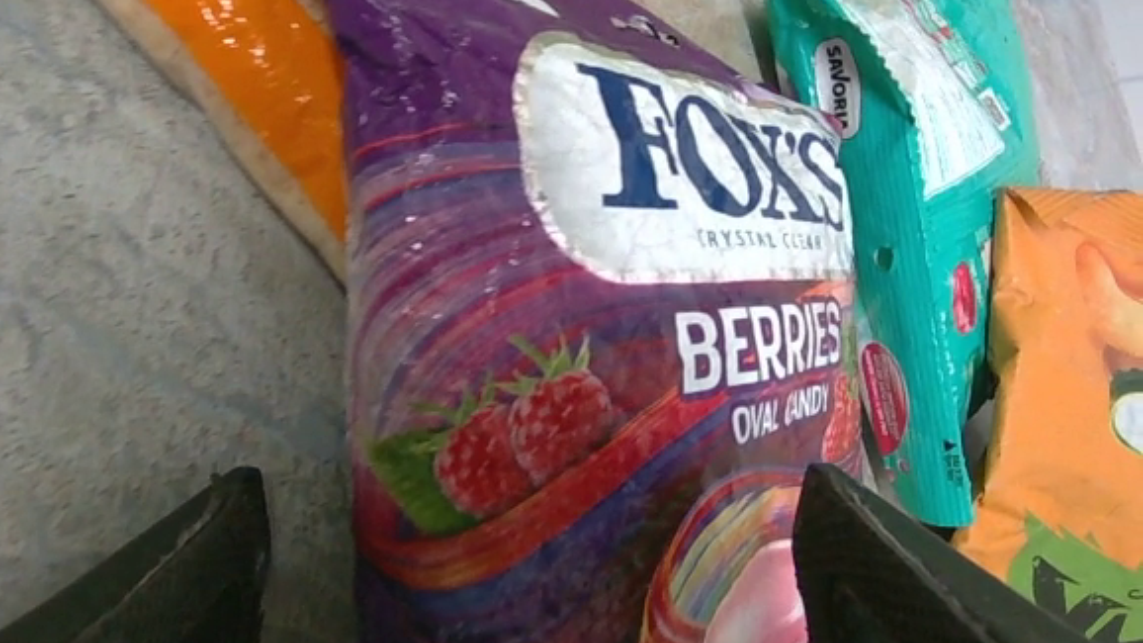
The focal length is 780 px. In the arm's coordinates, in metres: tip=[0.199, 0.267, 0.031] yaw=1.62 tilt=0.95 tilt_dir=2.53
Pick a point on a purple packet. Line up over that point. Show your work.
Purple packet: pixel (600, 246)
Going straight down, the gripper lands at: (534, 509)
Gap right in the picture ≈ -0.002 m
Gap up in the picture ≈ 0.030 m
Picture right, in the arm's axes = (cos(yaw), sin(yaw)) = (cos(1.62), sin(1.62)) = (-0.049, 0.999)
Picture up, in the arm's axes = (-sin(yaw), cos(yaw)) = (-0.999, -0.049)
Move = gap right × picture right + gap up × picture up = -0.002 × (-0.049, 0.999) + 0.030 × (-0.999, -0.049) = (-0.030, -0.003) m
Goal = tip + move = (0.199, 0.267) + (-0.030, -0.003) = (0.169, 0.264) m
Length of the move = √((-0.030)² + (-0.003)²) = 0.030 m
Already lined up (within 0.02 m)? 0.030 ≥ 0.02, so no
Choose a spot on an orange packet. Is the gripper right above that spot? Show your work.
Orange packet: pixel (1056, 531)
Going straight down, the gripper lands at: (534, 509)
Gap right in the picture ≈ 0.179 m
Gap up in the picture ≈ -0.019 m
Picture right, in the arm's axes = (cos(yaw), sin(yaw)) = (cos(1.62), sin(1.62)) = (-0.049, 0.999)
Picture up, in the arm's axes = (-sin(yaw), cos(yaw)) = (-0.999, -0.049)
Move = gap right × picture right + gap up × picture up = 0.179 × (-0.049, 0.999) + (-0.019) × (-0.999, -0.049) = (0.010, 0.180) m
Goal = tip + move = (0.199, 0.267) + (0.010, 0.180) = (0.209, 0.447) m
Length of the move = √(0.010² + 0.180²) = 0.180 m
Lined up (within 0.02 m)? 0.180 ≥ 0.02, so no
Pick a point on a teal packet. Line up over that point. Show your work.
Teal packet: pixel (908, 52)
Going straight down, the gripper lands at: (534, 509)
Gap right in the picture ≈ 0.124 m
Gap up in the picture ≈ 0.100 m
Picture right, in the arm's axes = (cos(yaw), sin(yaw)) = (cos(1.62), sin(1.62)) = (-0.049, 0.999)
Picture up, in the arm's axes = (-sin(yaw), cos(yaw)) = (-0.999, -0.049)
Move = gap right × picture right + gap up × picture up = 0.124 × (-0.049, 0.999) + 0.100 × (-0.999, -0.049) = (-0.106, 0.119) m
Goal = tip + move = (0.199, 0.267) + (-0.106, 0.119) = (0.093, 0.386) m
Length of the move = √((-0.106)² + 0.119²) = 0.159 m
Already lined up (within 0.02 m)? 0.159 ≥ 0.02, so no
